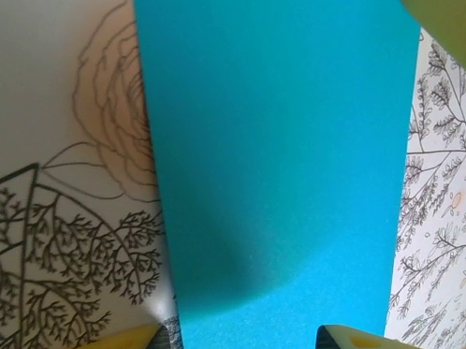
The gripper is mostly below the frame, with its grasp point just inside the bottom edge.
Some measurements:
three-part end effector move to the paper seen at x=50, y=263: 0.04 m left / 0.03 m up / 0.01 m back
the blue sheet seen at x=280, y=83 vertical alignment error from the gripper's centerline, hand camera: 0.06 m up
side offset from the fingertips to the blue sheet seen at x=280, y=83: 0.01 m right
